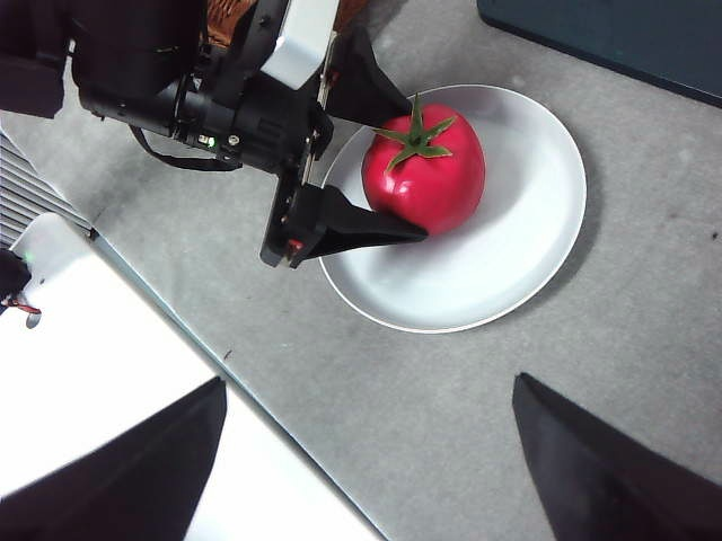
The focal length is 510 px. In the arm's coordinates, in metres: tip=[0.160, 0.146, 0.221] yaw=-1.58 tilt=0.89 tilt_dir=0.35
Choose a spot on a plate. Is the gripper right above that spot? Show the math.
Plate: at (457, 281)
Where the gripper would land: (508, 462)
Gap right in the picture ≈ -0.019 m
Gap up in the picture ≈ 0.112 m
Picture right, in the arm's axes = (cos(yaw), sin(yaw)) = (cos(-1.58), sin(-1.58)) = (-0.009, -1.000)
Picture up, in the arm's axes = (-sin(yaw), cos(yaw)) = (1.000, -0.009)
Move = gap right × picture right + gap up × picture up = -0.019 × (-0.009, -1.000) + 0.112 × (1.000, -0.009) = (0.112, 0.018) m
Goal = tip + move = (0.160, 0.146) + (0.112, 0.018) = (0.272, 0.164) m
Length of the move = √(0.112² + 0.018²) = 0.113 m
Lined up (within 0.02 m)? 0.113 ≥ 0.02, so no
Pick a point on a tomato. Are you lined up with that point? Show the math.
Tomato: at (422, 169)
Where the gripper would land: (508, 462)
Gap right in the picture ≈ -0.019 m
Gap up in the picture ≈ 0.155 m
Picture right, in the arm's axes = (cos(yaw), sin(yaw)) = (cos(-1.58), sin(-1.58)) = (-0.009, -1.000)
Picture up, in the arm's axes = (-sin(yaw), cos(yaw)) = (1.000, -0.009)
Move = gap right × picture right + gap up × picture up = -0.019 × (-0.009, -1.000) + 0.155 × (1.000, -0.009) = (0.155, 0.018) m
Goal = tip + move = (0.160, 0.146) + (0.155, 0.018) = (0.315, 0.164) m
Length of the move = √(0.155² + 0.018²) = 0.156 m
Lined up (within 0.02 m)? 0.156 ≥ 0.02, so no
